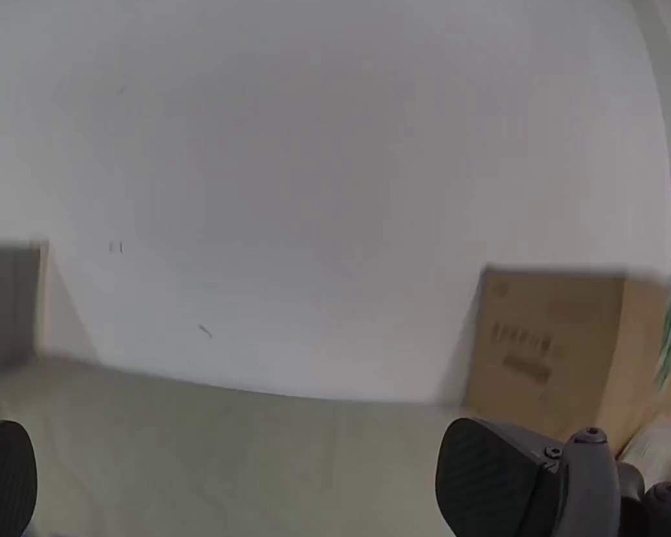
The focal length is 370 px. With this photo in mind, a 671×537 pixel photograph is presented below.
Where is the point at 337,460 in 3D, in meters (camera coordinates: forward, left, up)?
(0.770, -0.024, -0.434)

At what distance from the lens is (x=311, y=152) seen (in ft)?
3.783

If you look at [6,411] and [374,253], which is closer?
[6,411]

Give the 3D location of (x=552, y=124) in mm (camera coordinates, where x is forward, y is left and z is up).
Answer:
(1354, -968, 573)

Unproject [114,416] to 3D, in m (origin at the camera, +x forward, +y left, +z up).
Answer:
(0.746, 0.523, -0.384)

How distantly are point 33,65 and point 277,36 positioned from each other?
973 mm

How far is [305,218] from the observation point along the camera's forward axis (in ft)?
3.777

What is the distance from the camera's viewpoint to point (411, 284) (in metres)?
1.229

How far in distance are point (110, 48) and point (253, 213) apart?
840mm

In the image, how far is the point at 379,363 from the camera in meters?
1.212

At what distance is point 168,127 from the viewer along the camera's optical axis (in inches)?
41.42

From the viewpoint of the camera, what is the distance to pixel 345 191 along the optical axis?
1178mm

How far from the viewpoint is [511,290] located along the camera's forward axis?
3.620ft

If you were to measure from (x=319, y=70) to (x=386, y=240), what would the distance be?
627 mm

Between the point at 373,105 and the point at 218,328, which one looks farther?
the point at 373,105

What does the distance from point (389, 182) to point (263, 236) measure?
1.507 ft

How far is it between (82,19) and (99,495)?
1585 mm

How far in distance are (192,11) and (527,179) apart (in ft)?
4.675

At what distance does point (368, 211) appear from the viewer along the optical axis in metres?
1.195

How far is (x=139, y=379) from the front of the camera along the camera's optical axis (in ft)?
3.423

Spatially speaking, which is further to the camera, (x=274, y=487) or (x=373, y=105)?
(x=373, y=105)
